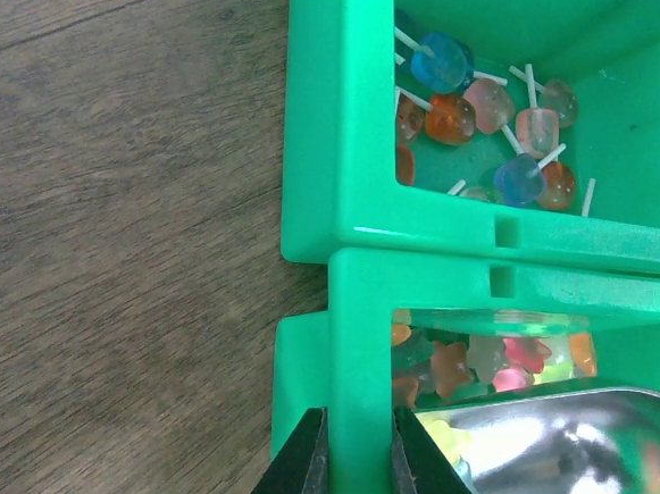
left/right + up/down from the tool axis to the bright green plastic three-compartment bin @ 613,45
111 millimetres to the right and 80 millimetres up
how far is the hand from the green tray @ 345,359 at the finger tips
24 millimetres
How far away along the pointing direction is the bright green plastic three-compartment bin @ 613,45 from the gripper fingertips?
143 millimetres
